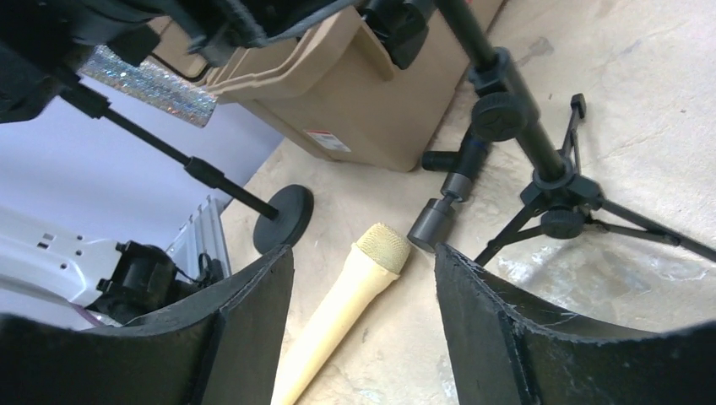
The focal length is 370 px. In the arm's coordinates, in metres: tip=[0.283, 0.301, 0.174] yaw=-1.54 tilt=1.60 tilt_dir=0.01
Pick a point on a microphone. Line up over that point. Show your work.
Microphone: pixel (379, 253)
Going straight down, the gripper lands at: (511, 381)
Gap right in the image ≈ -0.065 m
Gap up in the image ≈ 0.105 m
Image right, in the arm's axes = (cos(yaw), sin(yaw)) = (cos(-1.54), sin(-1.54)) = (0.031, -1.000)
Image up, in the arm's axes = (-sin(yaw), cos(yaw)) = (1.000, 0.031)
Move = gap right * image right + gap up * image up = -0.065 * (0.031, -1.000) + 0.105 * (1.000, 0.031) = (0.103, 0.068) m
New position = tip + move = (0.283, 0.301) + (0.103, 0.068) = (0.386, 0.369) m
Distance to move = sqrt(0.103^2 + 0.068^2) = 0.123 m
Lined up before the move (within 0.02 m)? 0.123 >= 0.02, so no
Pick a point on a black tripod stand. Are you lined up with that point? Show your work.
Black tripod stand: pixel (562, 196)
Going straight down, the gripper lands at: (511, 381)
Gap right in the image ≈ 0.078 m
Gap up in the image ≈ 0.060 m
Image right, in the arm's axes = (cos(yaw), sin(yaw)) = (cos(-1.54), sin(-1.54)) = (0.031, -1.000)
Image up, in the arm's axes = (-sin(yaw), cos(yaw)) = (1.000, 0.031)
Move = gap right * image right + gap up * image up = 0.078 * (0.031, -1.000) + 0.060 * (1.000, 0.031) = (0.062, -0.076) m
New position = tip + move = (0.283, 0.301) + (0.062, -0.076) = (0.345, 0.225) m
Distance to move = sqrt(0.062^2 + (-0.076)^2) = 0.098 m
Lined up (within 0.02 m)? 0.098 >= 0.02, so no
